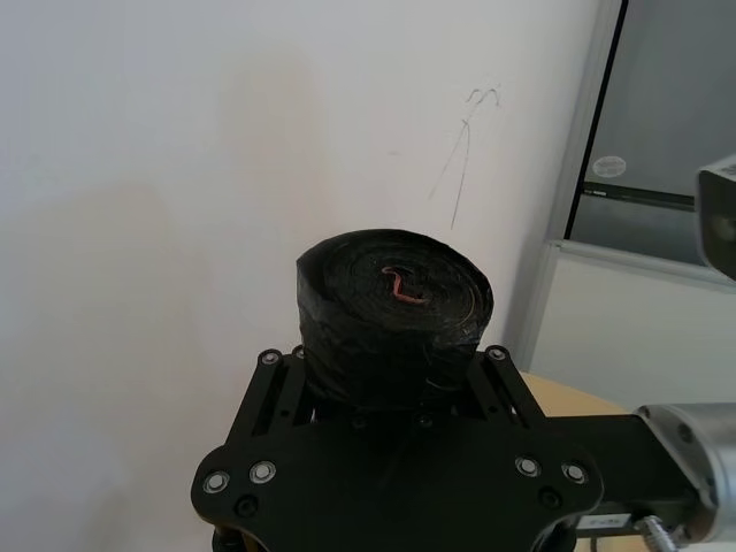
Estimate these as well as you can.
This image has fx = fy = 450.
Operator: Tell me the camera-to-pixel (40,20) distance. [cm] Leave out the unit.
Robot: 13.9
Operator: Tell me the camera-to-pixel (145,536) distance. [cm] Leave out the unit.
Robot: 21.5
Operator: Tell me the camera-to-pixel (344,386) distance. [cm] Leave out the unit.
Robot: 13.8
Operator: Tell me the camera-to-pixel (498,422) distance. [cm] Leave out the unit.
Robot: 14.2
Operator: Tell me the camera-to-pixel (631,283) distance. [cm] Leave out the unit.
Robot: 88.3
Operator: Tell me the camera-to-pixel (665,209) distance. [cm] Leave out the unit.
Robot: 105.9
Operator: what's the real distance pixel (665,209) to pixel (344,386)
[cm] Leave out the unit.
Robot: 118.0
